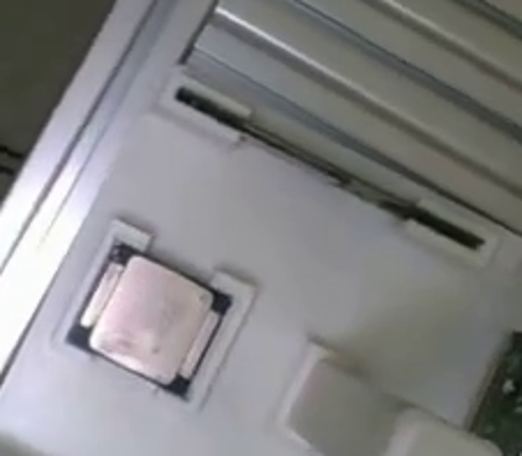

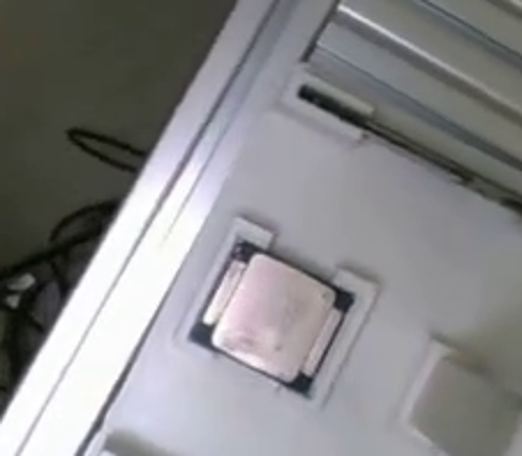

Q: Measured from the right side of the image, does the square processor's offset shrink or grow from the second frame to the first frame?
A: Grow
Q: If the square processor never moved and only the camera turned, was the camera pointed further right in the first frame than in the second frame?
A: Yes
